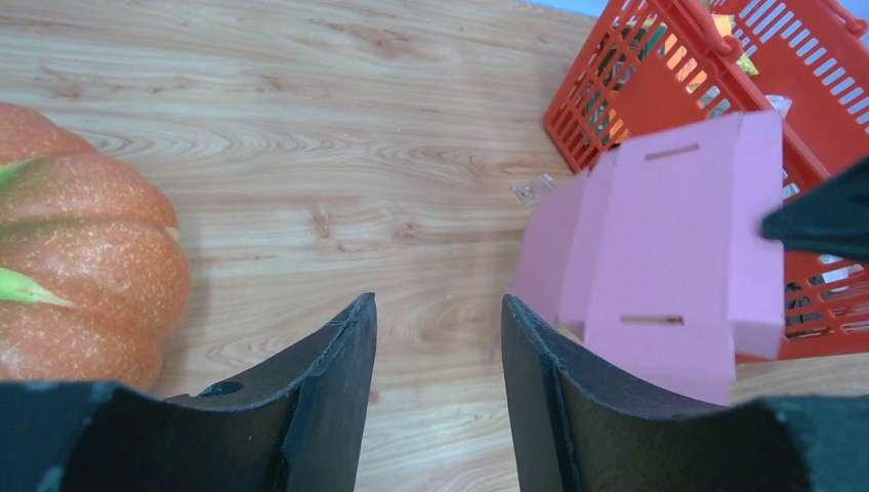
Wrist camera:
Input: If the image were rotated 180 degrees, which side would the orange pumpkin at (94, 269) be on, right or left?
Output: right
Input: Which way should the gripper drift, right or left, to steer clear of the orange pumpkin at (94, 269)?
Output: right
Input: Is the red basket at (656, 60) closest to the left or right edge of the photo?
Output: right
